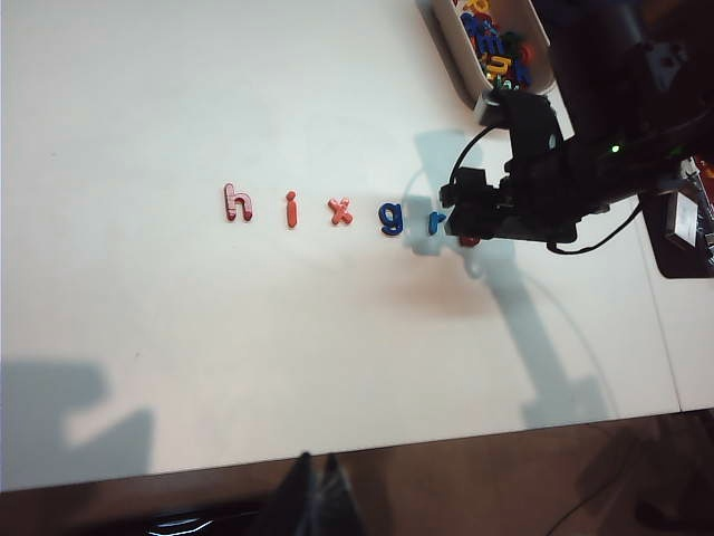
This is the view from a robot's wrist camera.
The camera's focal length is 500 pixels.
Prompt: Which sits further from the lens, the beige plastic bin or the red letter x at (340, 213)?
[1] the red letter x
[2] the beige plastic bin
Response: 2

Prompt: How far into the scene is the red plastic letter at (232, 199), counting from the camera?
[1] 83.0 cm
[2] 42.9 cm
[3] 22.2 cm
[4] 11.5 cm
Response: 2

